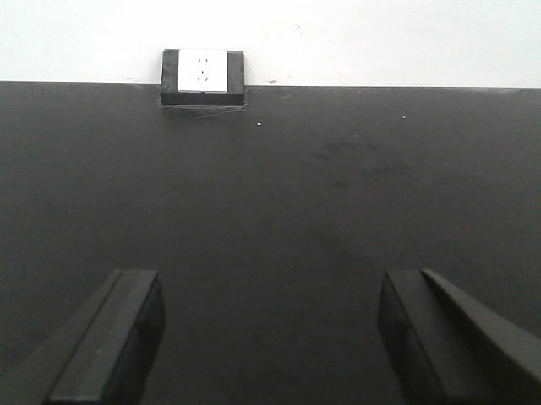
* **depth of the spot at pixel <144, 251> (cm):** 46.3
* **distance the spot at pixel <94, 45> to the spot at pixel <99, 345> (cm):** 77.7
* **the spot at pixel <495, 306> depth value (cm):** 42.4
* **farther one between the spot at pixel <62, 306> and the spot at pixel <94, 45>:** spot at pixel <94, 45>
